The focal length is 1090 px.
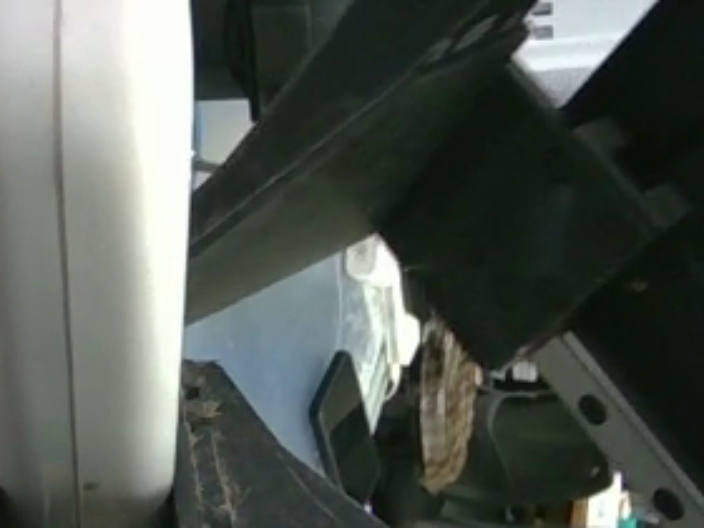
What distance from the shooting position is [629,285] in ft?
0.66

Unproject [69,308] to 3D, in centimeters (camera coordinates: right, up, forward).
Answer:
(-2.0, -0.3, 7.5)

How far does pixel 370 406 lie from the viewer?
1.03 m

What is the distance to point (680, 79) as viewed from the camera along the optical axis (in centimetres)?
18.4

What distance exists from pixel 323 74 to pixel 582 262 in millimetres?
55

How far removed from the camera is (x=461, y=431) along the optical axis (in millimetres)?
2180

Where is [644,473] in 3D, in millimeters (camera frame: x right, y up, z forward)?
(49, -36, 205)

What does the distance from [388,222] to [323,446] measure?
69.8cm

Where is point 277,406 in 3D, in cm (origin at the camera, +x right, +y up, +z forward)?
(-5.8, -10.5, 81.5)

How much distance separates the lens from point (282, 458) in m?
0.10

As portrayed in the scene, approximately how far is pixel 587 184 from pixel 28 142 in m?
0.13

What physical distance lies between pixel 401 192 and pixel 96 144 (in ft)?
0.47

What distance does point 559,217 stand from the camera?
0.631 feet

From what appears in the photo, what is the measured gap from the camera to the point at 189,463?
0.322 feet

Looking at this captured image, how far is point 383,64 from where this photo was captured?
0.556 ft

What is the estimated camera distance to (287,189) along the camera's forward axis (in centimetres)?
17.3
